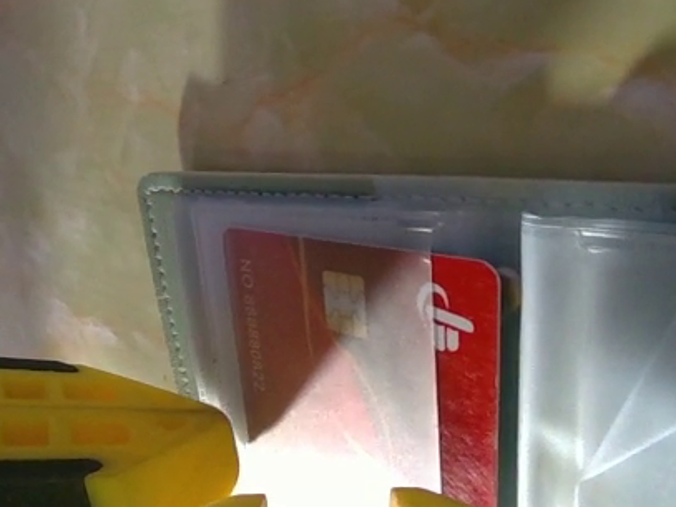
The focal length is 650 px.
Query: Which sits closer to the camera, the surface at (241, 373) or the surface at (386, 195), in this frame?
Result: the surface at (386, 195)
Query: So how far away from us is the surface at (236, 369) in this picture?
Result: 13.3 cm
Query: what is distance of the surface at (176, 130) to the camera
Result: 13.6 cm
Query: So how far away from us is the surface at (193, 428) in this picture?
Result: 12.0 cm
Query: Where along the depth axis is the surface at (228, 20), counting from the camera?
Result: 11.8 cm
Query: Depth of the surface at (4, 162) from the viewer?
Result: 18.8 cm
